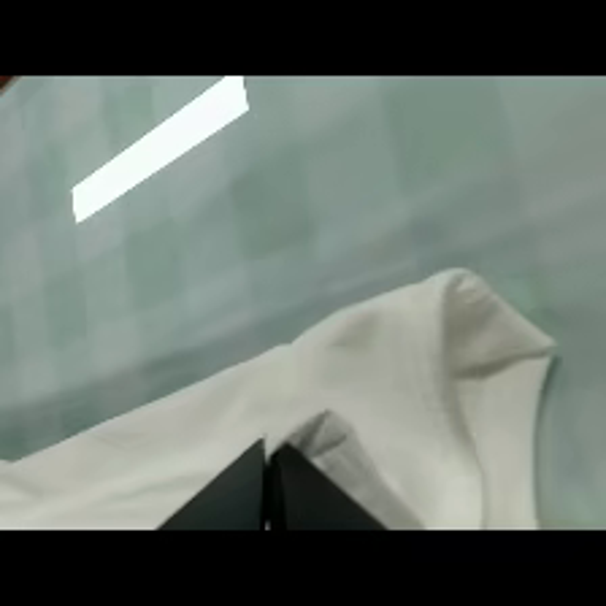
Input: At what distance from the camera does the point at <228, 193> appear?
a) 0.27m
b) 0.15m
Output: a)
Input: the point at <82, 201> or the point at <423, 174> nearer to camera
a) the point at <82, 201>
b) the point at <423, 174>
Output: b)
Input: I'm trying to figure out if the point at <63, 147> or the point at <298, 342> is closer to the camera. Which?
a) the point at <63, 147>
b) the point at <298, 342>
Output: b)
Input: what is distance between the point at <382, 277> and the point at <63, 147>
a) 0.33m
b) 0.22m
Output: b)
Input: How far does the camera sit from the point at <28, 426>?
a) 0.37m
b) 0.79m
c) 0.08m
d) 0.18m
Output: a)
